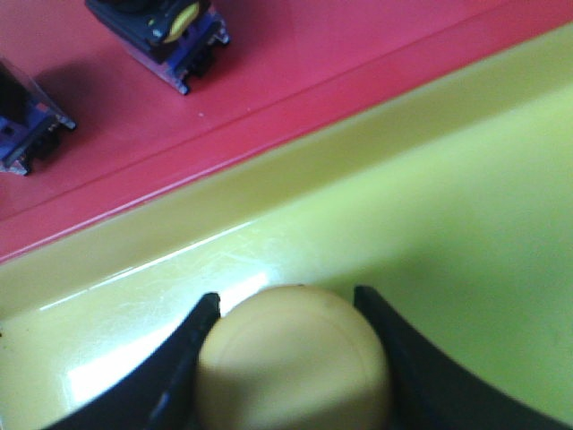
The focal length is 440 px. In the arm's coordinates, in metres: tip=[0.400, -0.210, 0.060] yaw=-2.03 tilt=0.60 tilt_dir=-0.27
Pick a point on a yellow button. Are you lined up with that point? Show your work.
Yellow button: at (294, 363)
Going straight down, the gripper lands at: (295, 325)
Offset right in the image ~ 0.005 m
Offset up in the image ~ -0.005 m
Image right, in the arm's axes = (cos(yaw), sin(yaw)) = (cos(-2.03), sin(-2.03)) = (-0.443, -0.896)
Image up, in the arm's axes = (-sin(yaw), cos(yaw)) = (0.896, -0.443)
Move = offset right * image right + offset up * image up = 0.005 * (-0.443, -0.896) + (-0.005) * (0.896, -0.443) = (-0.007, -0.002) m
New position = tip + move = (0.400, -0.210) + (-0.007, -0.002) = (0.393, -0.212) m
Distance to move = sqrt((-0.007)**2 + (-0.002)**2) = 0.007 m
Lined up (within 0.02 m)? 0.007 < 0.02, so yes
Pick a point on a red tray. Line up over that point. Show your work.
Red tray: at (295, 63)
Going straight down, the gripper lands at: (295, 325)
Offset right in the image ~ -0.002 m
Offset up in the image ~ 0.101 m
Image right, in the arm's axes = (cos(yaw), sin(yaw)) = (cos(-2.03), sin(-2.03)) = (-0.443, -0.896)
Image up, in the arm's axes = (-sin(yaw), cos(yaw)) = (0.896, -0.443)
Move = offset right * image right + offset up * image up = -0.002 * (-0.443, -0.896) + 0.101 * (0.896, -0.443) = (0.091, -0.043) m
New position = tip + move = (0.400, -0.210) + (0.091, -0.043) = (0.491, -0.253) m
Distance to move = sqrt(0.091**2 + (-0.043)**2) = 0.101 m
Lined up already (within 0.02 m)? 0.101 >= 0.02, so no
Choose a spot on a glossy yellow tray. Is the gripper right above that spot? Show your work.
Glossy yellow tray: at (438, 215)
Going straight down, the gripper lands at: (295, 325)
Offset right in the image ~ 0.048 m
Offset up in the image ~ 0.037 m
Image right, in the arm's axes = (cos(yaw), sin(yaw)) = (cos(-2.03), sin(-2.03)) = (-0.443, -0.896)
Image up, in the arm's axes = (-sin(yaw), cos(yaw)) = (0.896, -0.443)
Move = offset right * image right + offset up * image up = 0.048 * (-0.443, -0.896) + 0.037 * (0.896, -0.443) = (0.012, -0.059) m
New position = tip + move = (0.400, -0.210) + (0.012, -0.059) = (0.412, -0.269) m
Distance to move = sqrt(0.012**2 + (-0.059)**2) = 0.060 m
Lined up (within 0.02 m)? 0.060 >= 0.02, so no
